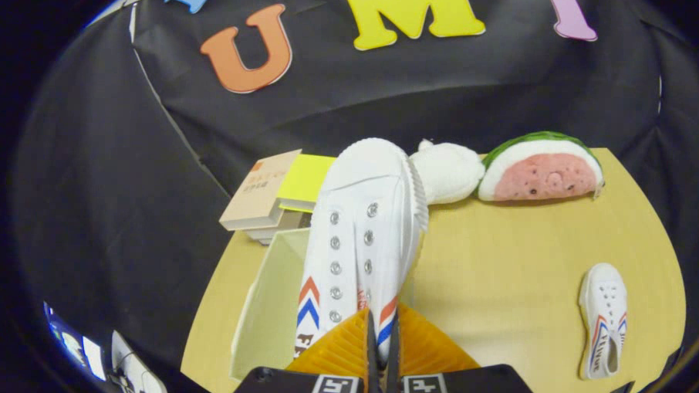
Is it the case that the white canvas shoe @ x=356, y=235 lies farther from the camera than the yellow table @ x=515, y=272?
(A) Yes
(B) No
(B)

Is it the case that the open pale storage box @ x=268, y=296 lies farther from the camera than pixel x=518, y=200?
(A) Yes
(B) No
(B)

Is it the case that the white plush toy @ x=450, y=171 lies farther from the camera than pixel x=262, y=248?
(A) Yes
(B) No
(B)

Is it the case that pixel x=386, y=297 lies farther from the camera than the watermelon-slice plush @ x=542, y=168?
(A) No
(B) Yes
(A)

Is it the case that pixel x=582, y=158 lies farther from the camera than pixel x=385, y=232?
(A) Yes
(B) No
(A)

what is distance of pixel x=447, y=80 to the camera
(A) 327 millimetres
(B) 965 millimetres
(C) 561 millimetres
(C)

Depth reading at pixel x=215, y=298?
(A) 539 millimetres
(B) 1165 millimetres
(A)

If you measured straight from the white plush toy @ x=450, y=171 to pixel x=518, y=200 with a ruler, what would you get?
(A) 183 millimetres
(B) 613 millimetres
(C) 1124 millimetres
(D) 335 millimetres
(A)

